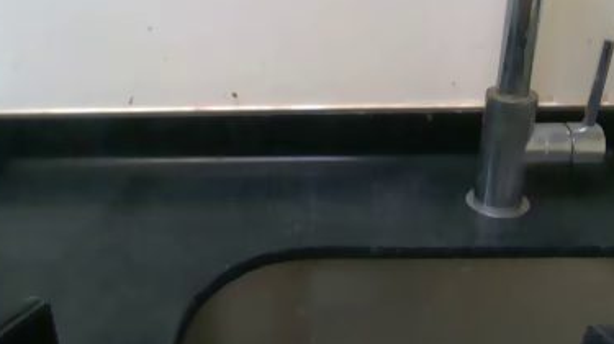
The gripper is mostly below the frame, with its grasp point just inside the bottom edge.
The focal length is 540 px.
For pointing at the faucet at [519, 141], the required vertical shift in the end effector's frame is down.
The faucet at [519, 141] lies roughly 332 millimeters from the fingertips.
